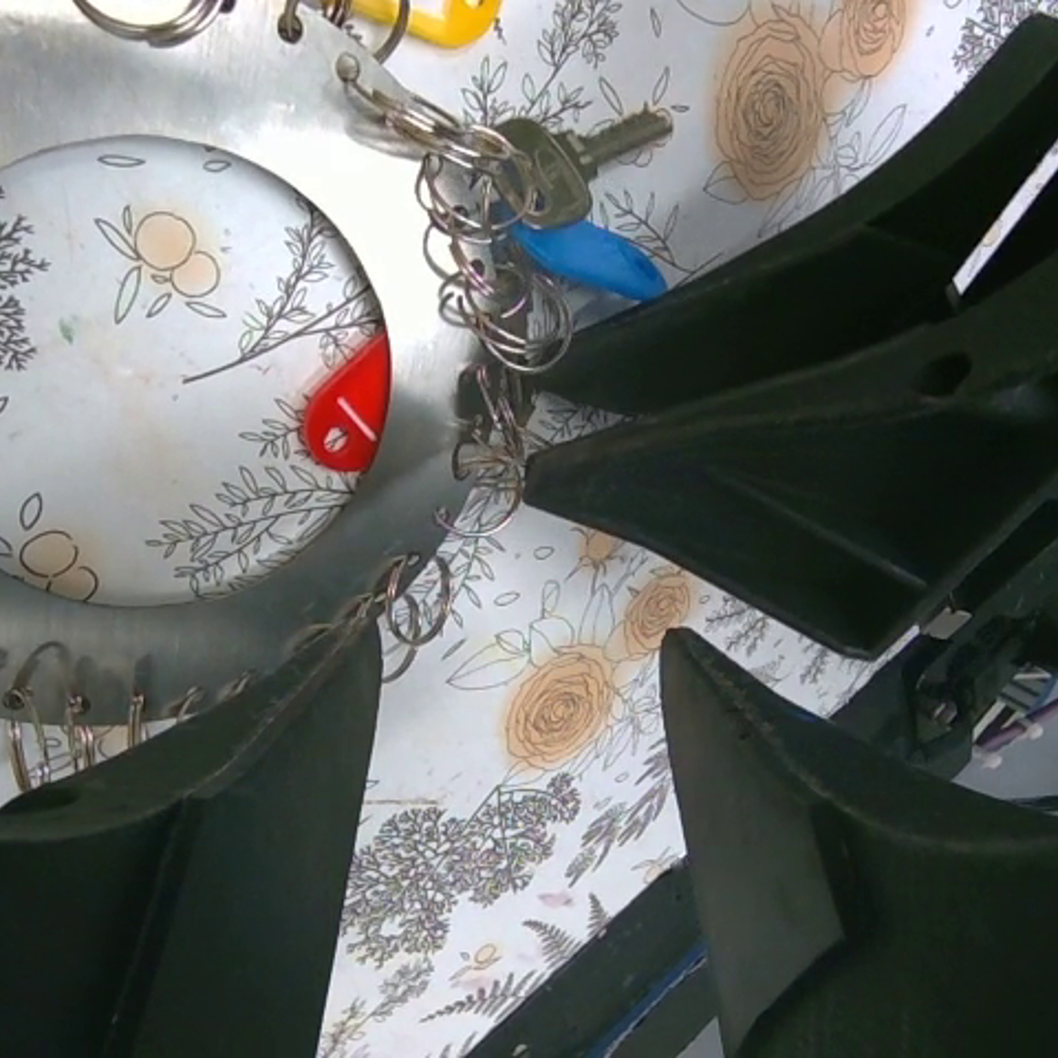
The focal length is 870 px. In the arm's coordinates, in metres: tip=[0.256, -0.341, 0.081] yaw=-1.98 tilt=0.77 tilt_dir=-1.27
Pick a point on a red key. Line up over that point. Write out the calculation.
Red key: pixel (353, 397)
Spot straight below the gripper: (359, 531)
Offset right in the picture ≈ 0.000 m
Offset up in the picture ≈ 0.030 m
Picture right, in the arm's axes = (cos(yaw), sin(yaw)) = (cos(-1.98), sin(-1.98)) = (-0.398, -0.917)
Picture up, in the arm's axes = (-sin(yaw), cos(yaw)) = (0.917, -0.398)
Move = offset right * picture right + offset up * picture up = 0.000 * (-0.398, -0.917) + 0.030 * (0.917, -0.398) = (0.028, -0.012) m
Target = tip + move = (0.256, -0.341) + (0.028, -0.012) = (0.284, -0.353) m
Distance to move = sqrt(0.028^2 + (-0.012)^2) = 0.030 m
Lined up already (within 0.02 m)? 0.030 >= 0.02, so no
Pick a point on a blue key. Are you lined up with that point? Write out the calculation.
Blue key: pixel (589, 254)
Spot straight below the gripper: (359, 531)
Offset right in the picture ≈ 0.050 m
Offset up in the picture ≈ 0.058 m
Picture right, in the arm's axes = (cos(yaw), sin(yaw)) = (cos(-1.98), sin(-1.98)) = (-0.398, -0.917)
Picture up, in the arm's axes = (-sin(yaw), cos(yaw)) = (0.917, -0.398)
Move = offset right * picture right + offset up * picture up = 0.050 * (-0.398, -0.917) + 0.058 * (0.917, -0.398) = (0.033, -0.069) m
Target = tip + move = (0.256, -0.341) + (0.033, -0.069) = (0.289, -0.410) m
Distance to move = sqrt(0.033^2 + (-0.069)^2) = 0.076 m
Lined up (within 0.02 m)? 0.076 >= 0.02, so no
